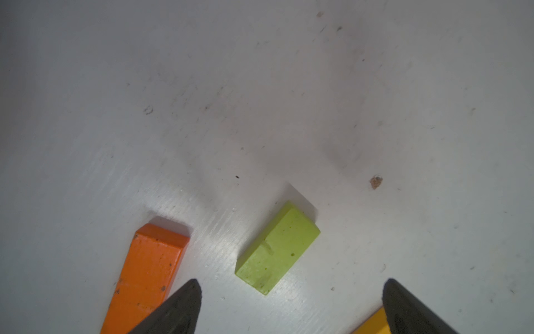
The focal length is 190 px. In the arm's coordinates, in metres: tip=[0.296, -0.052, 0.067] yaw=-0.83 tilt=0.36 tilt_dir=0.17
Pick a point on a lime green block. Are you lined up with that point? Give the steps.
Lime green block: pixel (290, 233)
Going straight down, the gripper lands at: (270, 243)
Offset right in the picture ≈ 0.015 m
Offset up in the picture ≈ 0.006 m
Picture right, in the arm's axes = (cos(yaw), sin(yaw)) = (cos(-0.83), sin(-0.83)) = (0.675, -0.738)
Picture up, in the arm's axes = (-sin(yaw), cos(yaw)) = (0.738, 0.675)
Move = offset right * picture right + offset up * picture up = 0.015 * (0.675, -0.738) + 0.006 * (0.738, 0.675) = (0.015, -0.007) m
Target = tip + move = (0.296, -0.052) + (0.015, -0.007) = (0.311, -0.059) m
Length of the move = sqrt(0.015^2 + (-0.007)^2) = 0.017 m
Lined up (within 0.02 m)? 0.017 < 0.02, so yes
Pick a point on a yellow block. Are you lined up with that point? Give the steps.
Yellow block: pixel (375, 323)
Going straight down, the gripper lands at: (270, 243)
Offset right in the picture ≈ 0.094 m
Offset up in the picture ≈ -0.083 m
Picture right, in the arm's axes = (cos(yaw), sin(yaw)) = (cos(-0.83), sin(-0.83)) = (0.675, -0.738)
Picture up, in the arm's axes = (-sin(yaw), cos(yaw)) = (0.738, 0.675)
Move = offset right * picture right + offset up * picture up = 0.094 * (0.675, -0.738) + (-0.083) * (0.738, 0.675) = (0.002, -0.125) m
Target = tip + move = (0.296, -0.052) + (0.002, -0.125) = (0.298, -0.177) m
Length of the move = sqrt(0.002^2 + (-0.125)^2) = 0.125 m
Lined up (within 0.02 m)? 0.125 >= 0.02, so no
